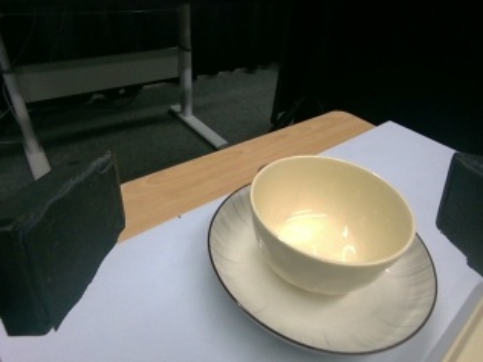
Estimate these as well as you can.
> For grasp planning: is the width of the bowl at (333,220) less than 0.061 meters?
A: Yes
B: No
B
> In the picture, does the path from the white saucer at (358,323) to the bowl at (333,220) go down or up?
A: up
B: down
A
> Keeping the camera still, which direction would the bowl at (333,220) have to move to be centred left-to-right in the image? Select left or right.
A: left
B: right
A
